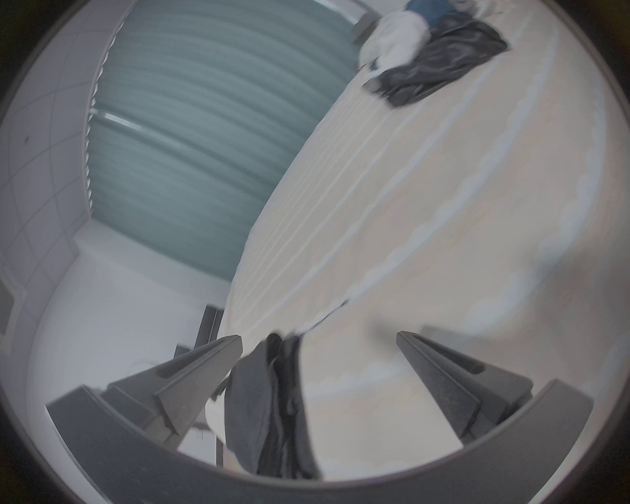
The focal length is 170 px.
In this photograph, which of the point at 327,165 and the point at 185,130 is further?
the point at 185,130

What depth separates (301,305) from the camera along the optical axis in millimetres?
243

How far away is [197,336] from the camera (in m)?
1.726

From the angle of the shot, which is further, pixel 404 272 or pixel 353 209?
pixel 353 209

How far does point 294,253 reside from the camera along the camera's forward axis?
0.348m

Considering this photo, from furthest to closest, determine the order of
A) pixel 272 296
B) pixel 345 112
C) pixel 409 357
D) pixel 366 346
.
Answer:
pixel 345 112
pixel 272 296
pixel 366 346
pixel 409 357

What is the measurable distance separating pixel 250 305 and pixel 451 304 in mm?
504

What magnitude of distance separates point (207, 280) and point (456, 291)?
2.730 m

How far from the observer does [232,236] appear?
6.219 feet

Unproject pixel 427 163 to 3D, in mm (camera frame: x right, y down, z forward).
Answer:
(115, -90, 141)

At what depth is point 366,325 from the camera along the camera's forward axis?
0.453ft

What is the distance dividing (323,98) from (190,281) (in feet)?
8.615

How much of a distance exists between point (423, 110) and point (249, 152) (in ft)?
5.018

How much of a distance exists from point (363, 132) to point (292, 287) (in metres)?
0.341

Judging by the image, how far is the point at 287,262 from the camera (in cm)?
35.8

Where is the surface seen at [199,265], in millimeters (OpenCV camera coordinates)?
(-1634, 183, 2133)

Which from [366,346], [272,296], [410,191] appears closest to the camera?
[366,346]

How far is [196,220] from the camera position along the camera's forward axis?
1.690 m

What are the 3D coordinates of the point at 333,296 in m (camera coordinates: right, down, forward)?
(0.022, 0.050, 0.192)

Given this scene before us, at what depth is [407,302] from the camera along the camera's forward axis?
0.116m

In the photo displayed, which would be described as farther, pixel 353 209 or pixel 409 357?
pixel 353 209

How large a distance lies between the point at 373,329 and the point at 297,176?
684 millimetres

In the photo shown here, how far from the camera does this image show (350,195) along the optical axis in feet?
0.808
